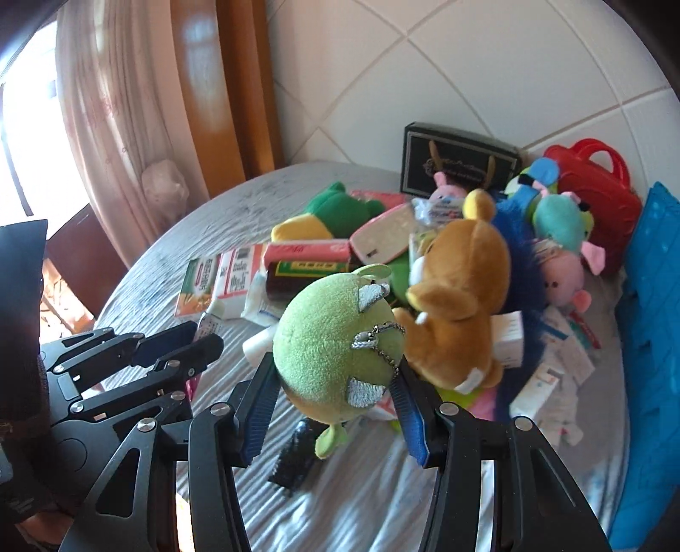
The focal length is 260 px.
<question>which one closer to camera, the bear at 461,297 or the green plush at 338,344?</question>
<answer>The green plush</answer>
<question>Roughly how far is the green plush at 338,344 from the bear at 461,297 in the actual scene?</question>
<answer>Approximately 14.2 centimeters</answer>
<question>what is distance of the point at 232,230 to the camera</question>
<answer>Approximately 55.2 centimeters</answer>
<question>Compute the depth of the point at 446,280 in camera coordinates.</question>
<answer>Approximately 22.0 centimeters</answer>
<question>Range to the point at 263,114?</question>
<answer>Approximately 68.2 centimeters</answer>
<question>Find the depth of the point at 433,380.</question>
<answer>Approximately 20.1 centimeters</answer>
